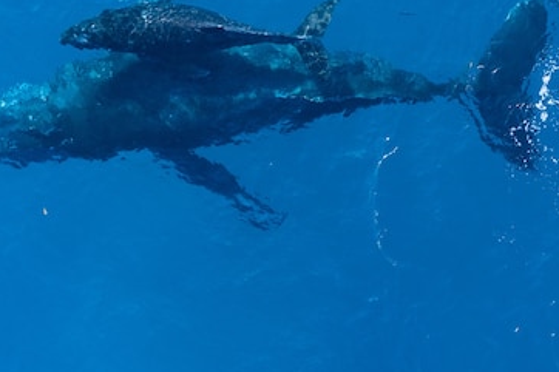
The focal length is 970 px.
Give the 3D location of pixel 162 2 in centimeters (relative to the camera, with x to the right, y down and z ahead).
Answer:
(-609, -964, 5139)

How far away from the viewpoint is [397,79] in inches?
2071

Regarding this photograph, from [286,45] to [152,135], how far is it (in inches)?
345

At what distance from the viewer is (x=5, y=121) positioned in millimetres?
55817

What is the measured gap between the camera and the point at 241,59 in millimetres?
52799

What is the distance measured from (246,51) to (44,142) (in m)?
12.6

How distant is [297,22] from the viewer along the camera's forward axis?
5584 centimetres

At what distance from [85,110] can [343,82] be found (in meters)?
14.1

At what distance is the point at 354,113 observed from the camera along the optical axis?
176ft

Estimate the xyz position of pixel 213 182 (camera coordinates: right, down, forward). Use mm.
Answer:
(-3579, -174, 53644)

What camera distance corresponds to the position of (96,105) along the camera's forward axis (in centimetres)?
5352

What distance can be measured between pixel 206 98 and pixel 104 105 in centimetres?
554

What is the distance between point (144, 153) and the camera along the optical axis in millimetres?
54811

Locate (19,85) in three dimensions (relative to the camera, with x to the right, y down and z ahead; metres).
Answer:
(-14.77, -5.73, 56.53)

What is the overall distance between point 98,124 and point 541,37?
2437 centimetres

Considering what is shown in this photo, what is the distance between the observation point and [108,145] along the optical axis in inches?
2140

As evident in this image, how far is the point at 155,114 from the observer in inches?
2083
